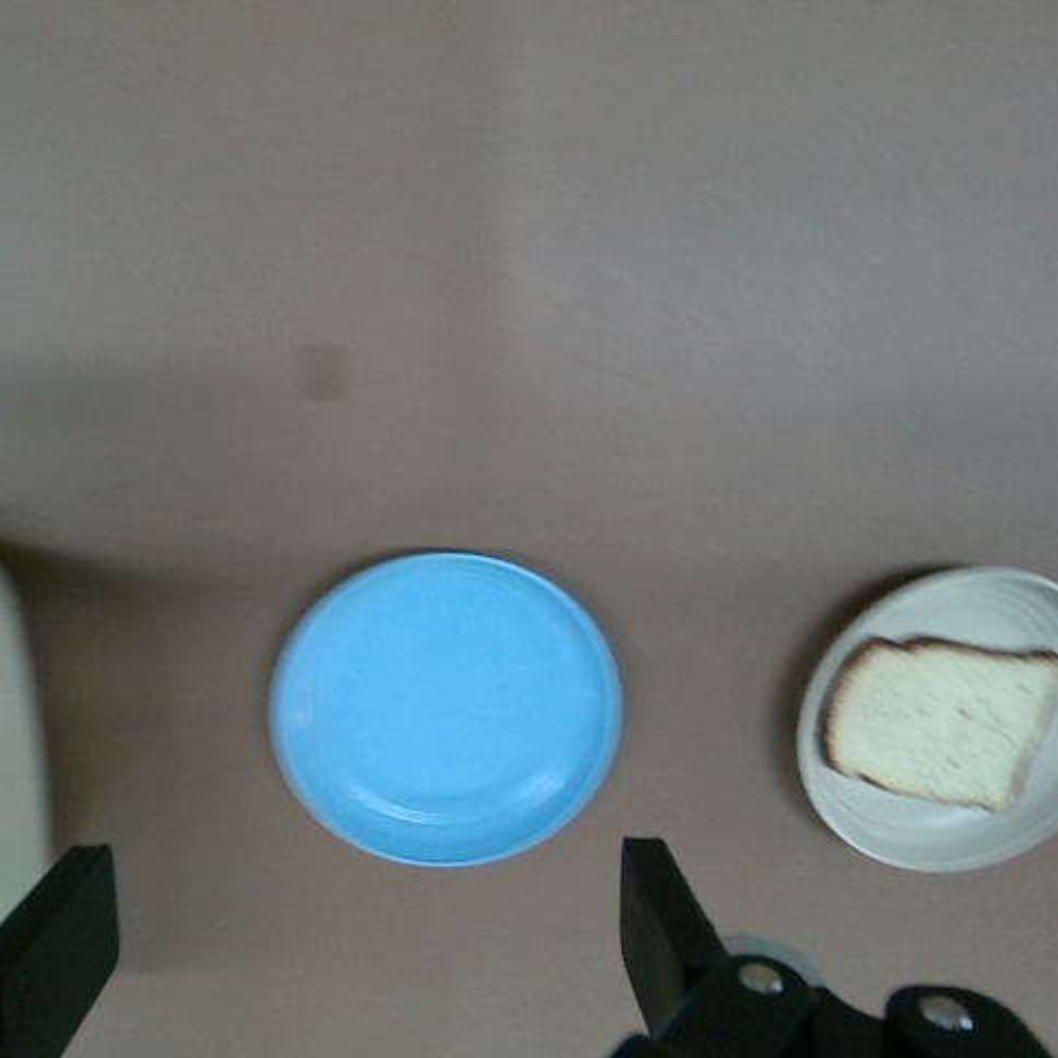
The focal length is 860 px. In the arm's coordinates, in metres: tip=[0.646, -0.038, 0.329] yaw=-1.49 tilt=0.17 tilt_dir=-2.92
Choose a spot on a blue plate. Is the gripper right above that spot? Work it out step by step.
Blue plate: pixel (448, 699)
Spot straight below the gripper: (395, 501)
Error right in the picture: about 0.027 m
Error up in the picture: about -0.120 m
Picture right, in the arm's axes = (cos(yaw), sin(yaw)) = (cos(-1.49), sin(-1.49)) = (0.081, -0.997)
Picture up, in the arm's axes = (-sin(yaw), cos(yaw)) = (0.997, 0.081)
Move = error right * picture right + error up * picture up = 0.027 * (0.081, -0.997) + (-0.120) * (0.997, 0.081) = (-0.117, -0.037) m
Target = tip + move = (0.646, -0.038) + (-0.117, -0.037) = (0.529, -0.075) m
Length of the move = sqrt((-0.117)^2 + (-0.037)^2) = 0.123 m
Lined up (within 0.02 m)? 0.123 >= 0.02, so no
